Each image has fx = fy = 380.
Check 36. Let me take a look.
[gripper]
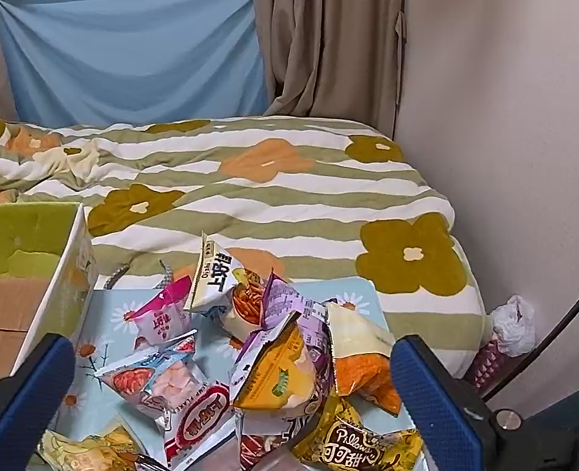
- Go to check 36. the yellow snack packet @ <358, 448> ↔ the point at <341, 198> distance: 0.778 m
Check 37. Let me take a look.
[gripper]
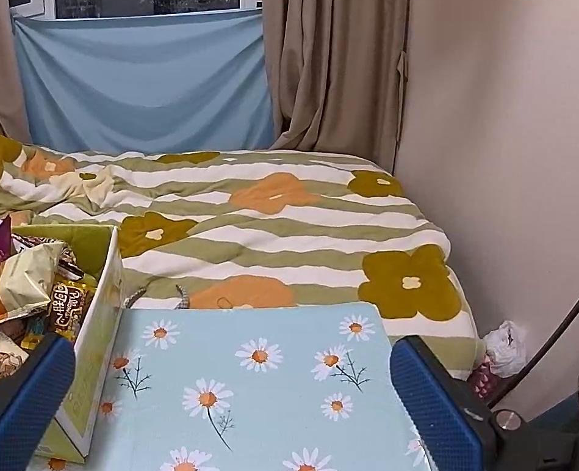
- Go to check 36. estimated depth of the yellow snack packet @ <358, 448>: 0.301 m
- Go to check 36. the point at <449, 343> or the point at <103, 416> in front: the point at <103, 416>
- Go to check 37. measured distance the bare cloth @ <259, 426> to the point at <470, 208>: 1.013 m
